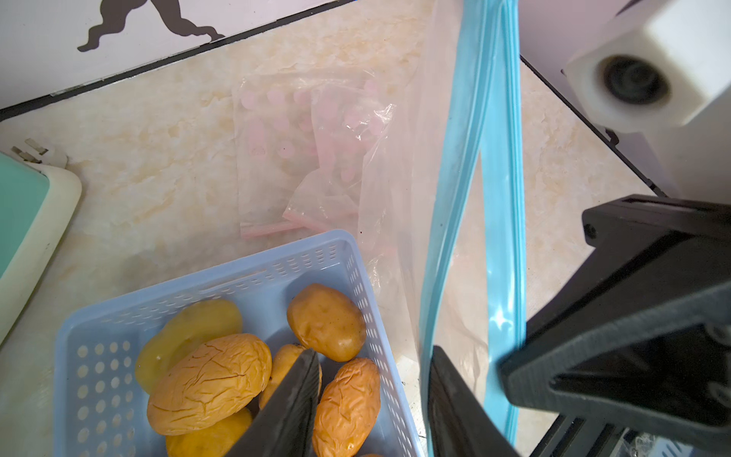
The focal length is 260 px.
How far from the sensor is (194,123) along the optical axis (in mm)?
375

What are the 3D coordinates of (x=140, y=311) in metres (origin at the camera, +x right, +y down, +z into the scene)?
(-0.212, 0.080, 0.237)

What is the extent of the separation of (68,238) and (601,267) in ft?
1.602

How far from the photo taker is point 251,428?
62mm

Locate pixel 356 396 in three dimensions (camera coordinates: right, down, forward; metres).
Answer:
(-0.012, 0.159, 0.244)

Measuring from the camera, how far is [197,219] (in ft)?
1.077

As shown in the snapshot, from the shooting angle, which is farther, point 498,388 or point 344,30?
point 344,30

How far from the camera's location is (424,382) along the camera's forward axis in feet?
0.311

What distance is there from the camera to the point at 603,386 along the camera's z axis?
9.7 cm

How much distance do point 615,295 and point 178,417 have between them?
27.9cm

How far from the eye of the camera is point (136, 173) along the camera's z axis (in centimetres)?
33.7

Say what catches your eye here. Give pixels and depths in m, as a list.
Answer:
- zipper bag (501,206): 0.093 m

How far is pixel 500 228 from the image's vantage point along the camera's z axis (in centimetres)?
9.5

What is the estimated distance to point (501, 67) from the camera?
0.271ft

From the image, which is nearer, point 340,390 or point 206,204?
point 340,390

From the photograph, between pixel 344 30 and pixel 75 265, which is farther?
pixel 344 30

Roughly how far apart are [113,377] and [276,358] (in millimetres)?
144

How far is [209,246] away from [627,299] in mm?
369
